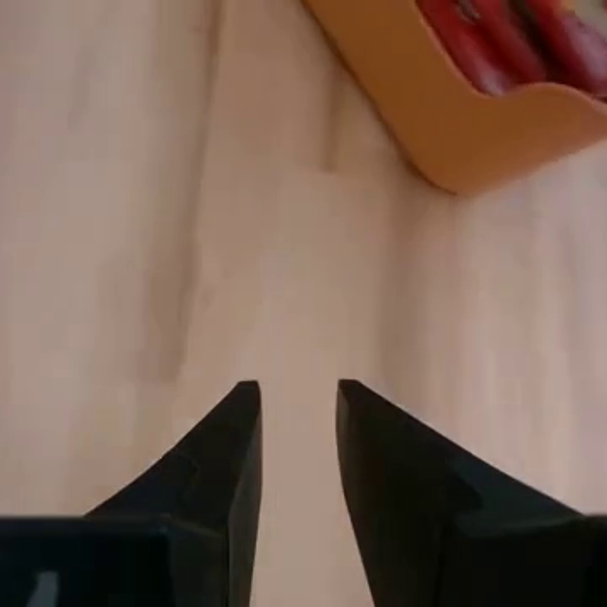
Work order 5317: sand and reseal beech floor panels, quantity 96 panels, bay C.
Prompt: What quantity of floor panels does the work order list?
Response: 96 panels

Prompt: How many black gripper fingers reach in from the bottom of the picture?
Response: There are two black gripper fingers.

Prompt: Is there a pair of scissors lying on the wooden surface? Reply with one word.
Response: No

Prompt: What is the depth gap between the gripper fingertips and the basket seen at column 510, row 144, along the approach direction only? Use a full sentence.
Response: Ignoring sideways offset, the basket seen at column 510, row 144 is ahead of the fingertips along the gripper's axis by 20.8 centimeters.

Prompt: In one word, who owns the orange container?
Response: Unknown

